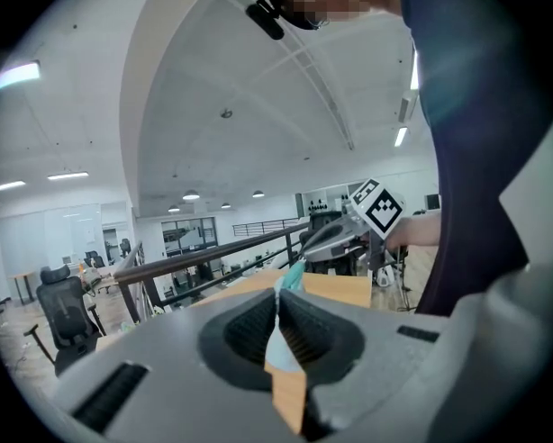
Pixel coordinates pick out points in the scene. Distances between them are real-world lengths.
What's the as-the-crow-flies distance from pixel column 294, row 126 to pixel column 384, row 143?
about 3.65 m
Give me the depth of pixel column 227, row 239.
about 6.55 m
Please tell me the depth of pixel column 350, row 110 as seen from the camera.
about 2.43 m
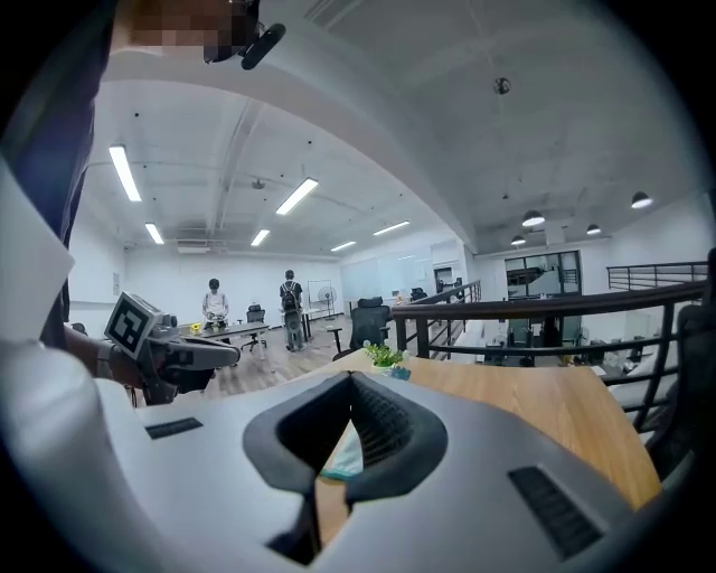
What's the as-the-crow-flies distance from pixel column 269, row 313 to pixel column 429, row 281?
about 5.13 m
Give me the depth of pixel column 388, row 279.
about 5.35 m
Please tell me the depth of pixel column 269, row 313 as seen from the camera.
about 5.08 m
